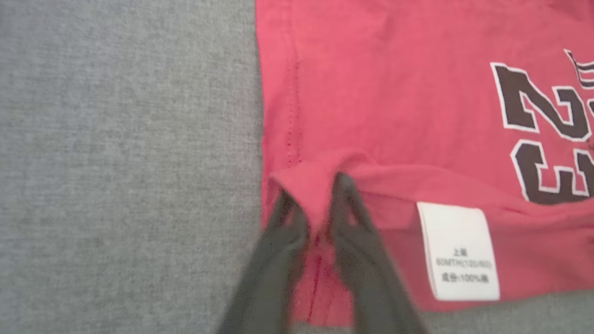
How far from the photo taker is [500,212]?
13.0 centimetres

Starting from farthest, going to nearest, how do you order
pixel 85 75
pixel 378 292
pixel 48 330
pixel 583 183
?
pixel 583 183, pixel 85 75, pixel 48 330, pixel 378 292

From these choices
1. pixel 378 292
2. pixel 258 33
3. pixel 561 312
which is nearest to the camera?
pixel 378 292

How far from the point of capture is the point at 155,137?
0.412 ft

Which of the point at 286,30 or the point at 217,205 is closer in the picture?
the point at 217,205

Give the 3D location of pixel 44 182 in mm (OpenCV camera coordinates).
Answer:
(-81, 5, 112)

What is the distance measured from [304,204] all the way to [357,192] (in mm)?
15

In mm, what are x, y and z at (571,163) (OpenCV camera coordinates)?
(168, -2, 192)

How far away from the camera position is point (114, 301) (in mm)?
110

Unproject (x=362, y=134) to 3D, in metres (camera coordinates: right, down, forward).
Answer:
(0.029, -0.014, 0.145)

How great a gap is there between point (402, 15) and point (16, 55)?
17.4 centimetres

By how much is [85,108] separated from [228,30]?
6.5 cm

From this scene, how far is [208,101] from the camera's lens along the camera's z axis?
0.135 m

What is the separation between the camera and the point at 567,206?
0.152 meters

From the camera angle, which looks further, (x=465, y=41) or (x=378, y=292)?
(x=465, y=41)

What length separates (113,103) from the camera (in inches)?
4.90

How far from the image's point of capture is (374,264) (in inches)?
2.84

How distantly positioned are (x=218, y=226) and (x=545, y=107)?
0.208m

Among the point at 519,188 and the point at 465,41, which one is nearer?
the point at 519,188

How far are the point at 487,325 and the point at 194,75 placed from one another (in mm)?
173

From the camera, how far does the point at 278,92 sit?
0.140 meters

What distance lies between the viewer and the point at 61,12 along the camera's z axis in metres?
0.128

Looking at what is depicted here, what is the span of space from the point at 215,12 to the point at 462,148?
0.136 m
